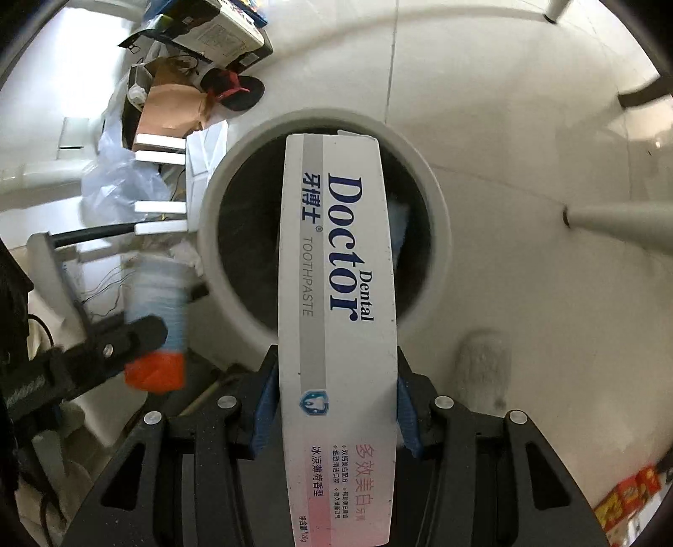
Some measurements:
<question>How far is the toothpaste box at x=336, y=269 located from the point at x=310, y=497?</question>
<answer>3.9 in</answer>
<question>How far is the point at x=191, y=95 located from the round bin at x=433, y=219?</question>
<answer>24.9 in</answer>
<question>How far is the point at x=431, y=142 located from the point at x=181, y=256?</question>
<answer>24.7 in</answer>
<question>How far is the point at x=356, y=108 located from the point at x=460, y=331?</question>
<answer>18.2 in</answer>
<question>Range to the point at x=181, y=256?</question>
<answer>23.7 in</answer>
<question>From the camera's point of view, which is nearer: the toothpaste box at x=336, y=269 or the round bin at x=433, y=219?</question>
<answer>The toothpaste box</answer>
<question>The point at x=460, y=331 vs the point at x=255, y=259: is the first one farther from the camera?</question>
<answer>Yes</answer>
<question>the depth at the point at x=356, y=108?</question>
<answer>15.9 in</answer>
